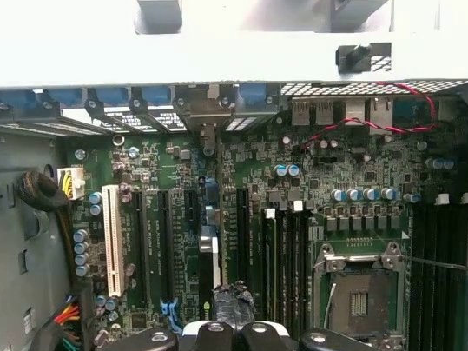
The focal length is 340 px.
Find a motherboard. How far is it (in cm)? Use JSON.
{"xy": [300, 218], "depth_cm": 27.0}
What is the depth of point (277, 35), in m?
0.116
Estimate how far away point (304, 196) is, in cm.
27.3
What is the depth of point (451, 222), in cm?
27.6
